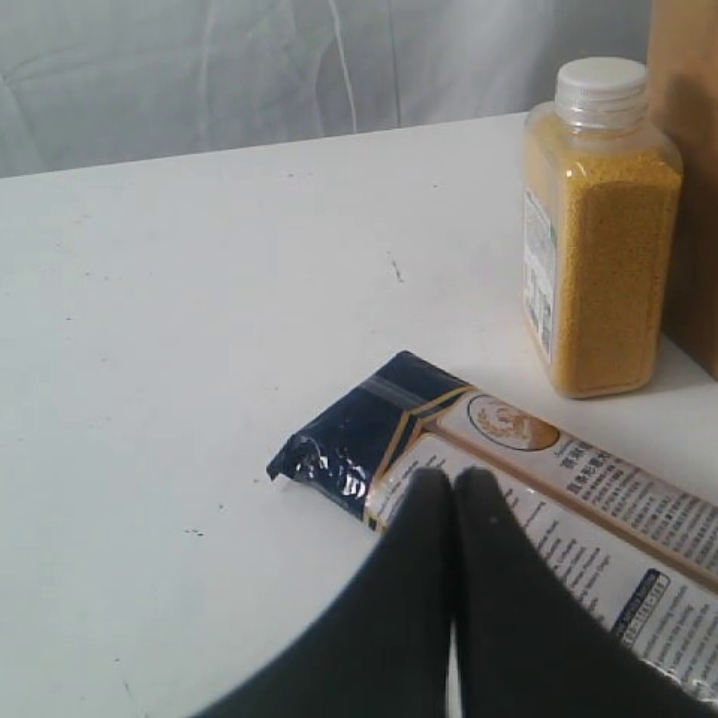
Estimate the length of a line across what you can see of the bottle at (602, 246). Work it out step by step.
True size ≈ 15.9 cm
Edges: (602, 59), (602, 394)
Size in pixels = 394 - 59 = 335 px
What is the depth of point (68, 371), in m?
0.422
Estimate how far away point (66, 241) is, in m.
0.553
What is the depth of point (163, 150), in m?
0.756
